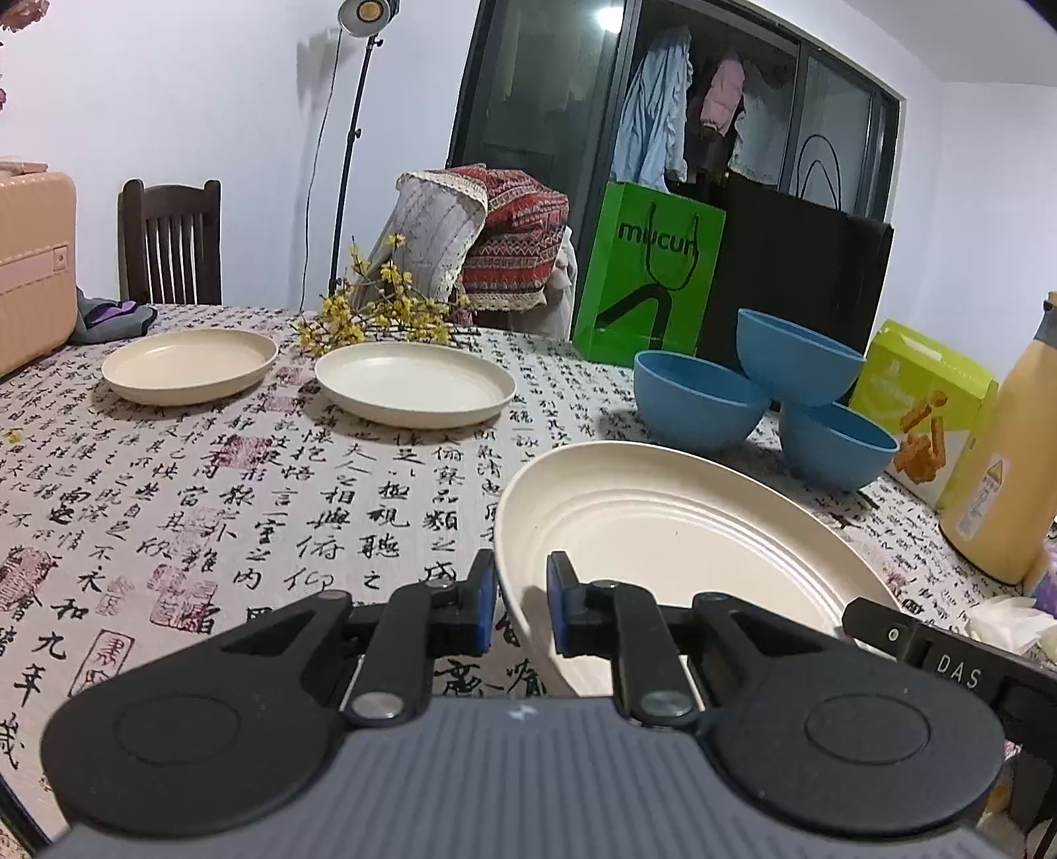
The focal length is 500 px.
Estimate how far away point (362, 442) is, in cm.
38.6
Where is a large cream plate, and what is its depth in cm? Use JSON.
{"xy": [673, 523], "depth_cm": 22.8}
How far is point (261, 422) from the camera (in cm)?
38.1
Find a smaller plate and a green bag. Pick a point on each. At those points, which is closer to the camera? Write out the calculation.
Smaller plate: at (413, 386), depth ≈ 50.5 cm
Green bag: at (655, 252), depth ≈ 66.5 cm
Depths: 50.5 < 66.5
Closer: smaller plate
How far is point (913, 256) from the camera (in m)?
2.157
